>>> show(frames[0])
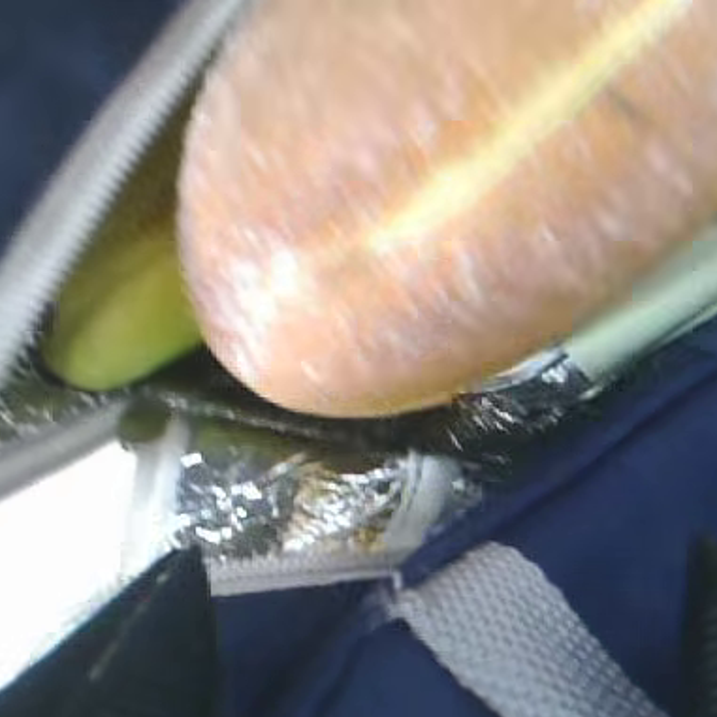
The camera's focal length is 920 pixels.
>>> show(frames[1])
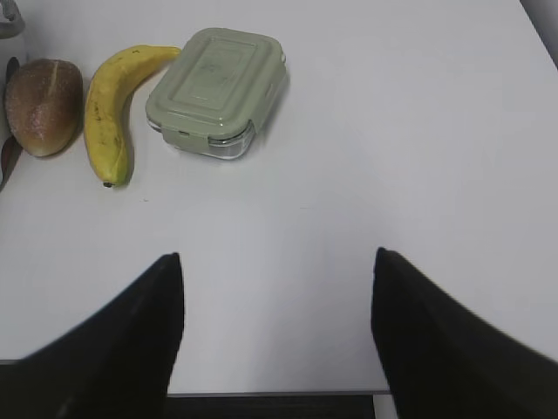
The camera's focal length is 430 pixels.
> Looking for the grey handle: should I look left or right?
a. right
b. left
b. left
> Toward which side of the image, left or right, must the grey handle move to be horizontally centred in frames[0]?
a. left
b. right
a. left
